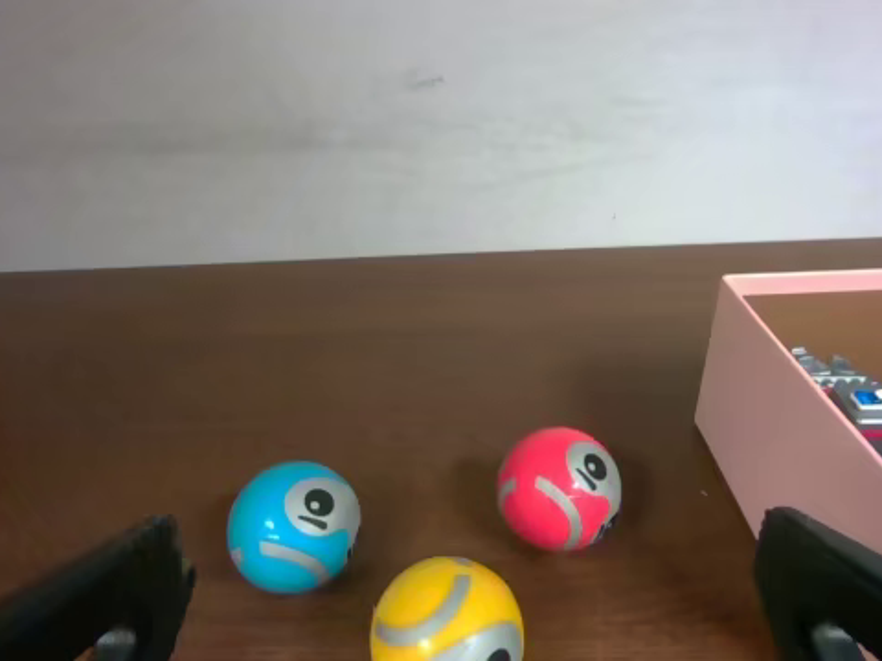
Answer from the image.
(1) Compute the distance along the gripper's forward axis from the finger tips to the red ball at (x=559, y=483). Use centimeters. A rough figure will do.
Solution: About 14 cm.
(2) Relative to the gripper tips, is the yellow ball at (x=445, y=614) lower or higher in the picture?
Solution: Lower.
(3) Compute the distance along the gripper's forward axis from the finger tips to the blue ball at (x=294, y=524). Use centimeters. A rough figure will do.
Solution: About 12 cm.
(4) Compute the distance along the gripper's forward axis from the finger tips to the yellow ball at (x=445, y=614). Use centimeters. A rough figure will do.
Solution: About 7 cm.
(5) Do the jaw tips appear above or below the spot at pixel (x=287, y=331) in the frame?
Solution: Below.
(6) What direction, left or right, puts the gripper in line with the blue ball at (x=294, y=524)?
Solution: Left.
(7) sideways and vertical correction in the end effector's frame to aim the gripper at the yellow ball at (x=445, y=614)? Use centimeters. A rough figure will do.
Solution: 1 cm left; 11 cm down.
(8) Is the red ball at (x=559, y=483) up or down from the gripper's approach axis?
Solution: Down.
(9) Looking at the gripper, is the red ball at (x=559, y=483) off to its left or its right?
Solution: Right.
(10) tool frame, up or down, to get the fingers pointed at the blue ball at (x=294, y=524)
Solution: Down.
